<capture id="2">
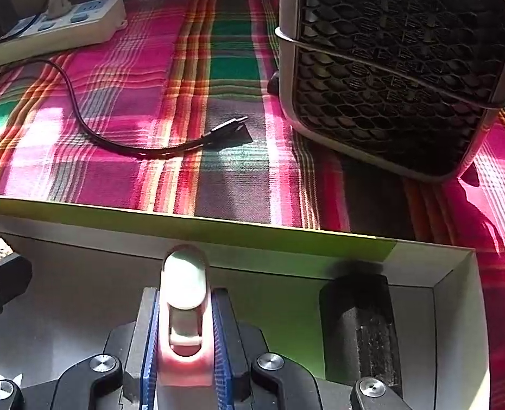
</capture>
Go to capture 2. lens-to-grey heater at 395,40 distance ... 0.118 metres.
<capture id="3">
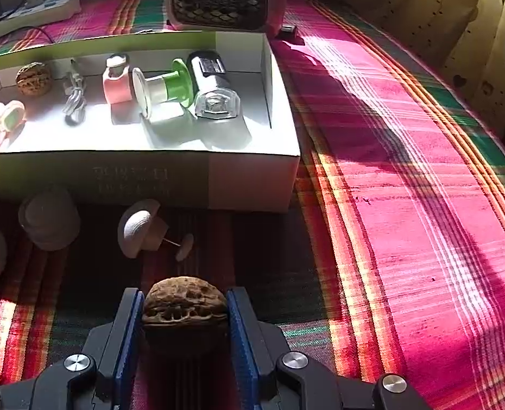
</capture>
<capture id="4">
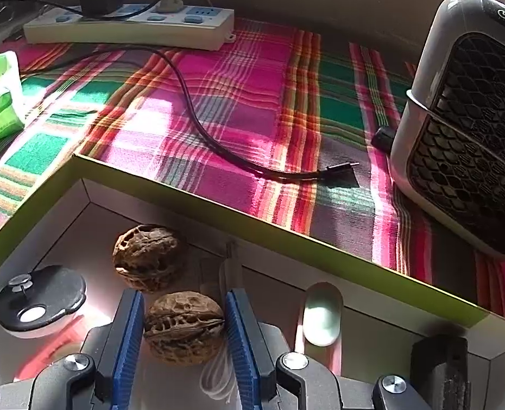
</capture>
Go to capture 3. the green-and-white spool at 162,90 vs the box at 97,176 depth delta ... 0.052 metres.
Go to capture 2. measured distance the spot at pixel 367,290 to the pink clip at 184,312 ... 0.066 metres.
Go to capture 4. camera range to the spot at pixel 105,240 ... 0.148 metres.
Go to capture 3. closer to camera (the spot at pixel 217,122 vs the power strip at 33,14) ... The spot at pixel 217,122.
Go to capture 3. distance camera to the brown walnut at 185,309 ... 0.101 metres.
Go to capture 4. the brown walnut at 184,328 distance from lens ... 0.106 metres.
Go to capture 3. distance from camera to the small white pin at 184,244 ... 0.143 metres.
